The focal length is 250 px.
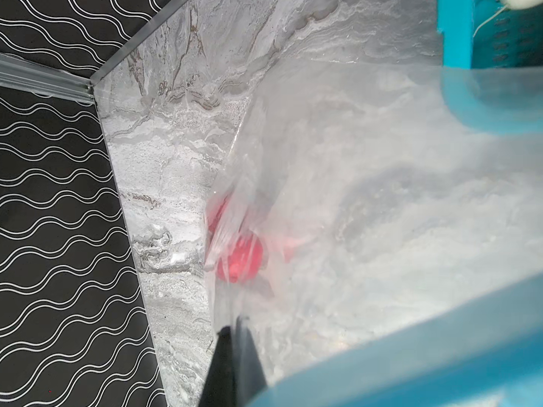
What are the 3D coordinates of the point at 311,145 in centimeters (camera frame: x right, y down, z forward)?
(4.5, -6.6, 31.3)

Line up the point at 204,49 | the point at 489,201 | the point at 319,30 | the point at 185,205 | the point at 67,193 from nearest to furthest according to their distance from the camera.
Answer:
the point at 489,201 < the point at 319,30 < the point at 204,49 < the point at 185,205 < the point at 67,193

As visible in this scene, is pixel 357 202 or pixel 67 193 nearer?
pixel 357 202

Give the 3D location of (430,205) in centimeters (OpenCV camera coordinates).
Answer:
(15.6, 0.1, 27.7)

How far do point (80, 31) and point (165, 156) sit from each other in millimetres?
246

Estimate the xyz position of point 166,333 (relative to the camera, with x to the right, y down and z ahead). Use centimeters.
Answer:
(-19.3, 22.1, 44.4)

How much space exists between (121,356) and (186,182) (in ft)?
1.139

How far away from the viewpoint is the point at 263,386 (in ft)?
0.224

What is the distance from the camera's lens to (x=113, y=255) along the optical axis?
485 millimetres

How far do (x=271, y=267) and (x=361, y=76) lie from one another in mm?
240

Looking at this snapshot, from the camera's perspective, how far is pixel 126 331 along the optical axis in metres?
0.477

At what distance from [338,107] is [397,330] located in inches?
9.43

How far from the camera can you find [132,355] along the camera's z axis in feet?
1.569

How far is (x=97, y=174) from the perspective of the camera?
49.1 cm

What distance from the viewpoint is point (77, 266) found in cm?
42.0

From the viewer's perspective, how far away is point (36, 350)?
0.343m

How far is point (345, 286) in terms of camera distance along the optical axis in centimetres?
31.7

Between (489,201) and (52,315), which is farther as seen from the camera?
(52,315)

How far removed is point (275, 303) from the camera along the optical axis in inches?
13.93

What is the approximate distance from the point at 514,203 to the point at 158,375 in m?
0.633

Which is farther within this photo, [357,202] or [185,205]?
[185,205]

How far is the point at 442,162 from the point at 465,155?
18 mm

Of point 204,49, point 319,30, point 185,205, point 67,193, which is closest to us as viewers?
point 319,30
